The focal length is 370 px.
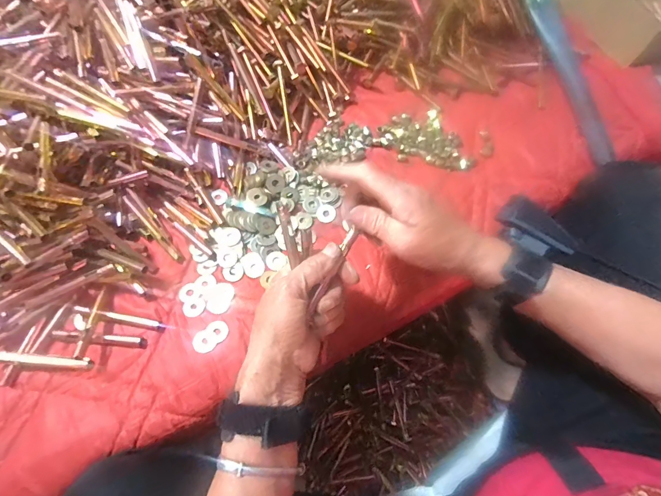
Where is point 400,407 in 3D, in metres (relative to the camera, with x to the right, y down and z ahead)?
(0.129, 0.291, 0.667)

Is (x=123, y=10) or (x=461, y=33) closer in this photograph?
(x=123, y=10)

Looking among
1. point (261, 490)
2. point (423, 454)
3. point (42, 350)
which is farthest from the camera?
point (423, 454)

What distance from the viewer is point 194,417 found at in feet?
1.169

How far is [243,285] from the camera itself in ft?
1.336

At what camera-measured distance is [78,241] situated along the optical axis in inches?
15.45

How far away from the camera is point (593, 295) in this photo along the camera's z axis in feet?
0.966

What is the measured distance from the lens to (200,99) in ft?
1.440

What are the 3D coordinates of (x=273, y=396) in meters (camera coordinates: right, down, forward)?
(-0.044, 0.116, 0.290)

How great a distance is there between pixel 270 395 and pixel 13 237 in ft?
1.020

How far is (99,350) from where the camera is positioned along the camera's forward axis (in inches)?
14.94

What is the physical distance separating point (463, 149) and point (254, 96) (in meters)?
0.273

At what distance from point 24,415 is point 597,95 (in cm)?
77.1

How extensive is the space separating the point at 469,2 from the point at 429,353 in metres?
0.586

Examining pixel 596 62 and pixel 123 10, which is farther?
pixel 596 62

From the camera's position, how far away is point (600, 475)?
0.981 feet

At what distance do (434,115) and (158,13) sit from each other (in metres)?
0.356

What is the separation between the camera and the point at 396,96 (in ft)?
1.704

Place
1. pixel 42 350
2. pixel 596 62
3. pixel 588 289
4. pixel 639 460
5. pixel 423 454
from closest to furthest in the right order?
pixel 588 289 → pixel 639 460 → pixel 42 350 → pixel 596 62 → pixel 423 454

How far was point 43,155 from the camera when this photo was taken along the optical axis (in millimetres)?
374

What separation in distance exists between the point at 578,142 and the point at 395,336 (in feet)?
1.460

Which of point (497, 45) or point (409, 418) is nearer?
point (497, 45)

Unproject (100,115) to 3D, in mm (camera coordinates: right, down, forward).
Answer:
(-250, -144, 417)
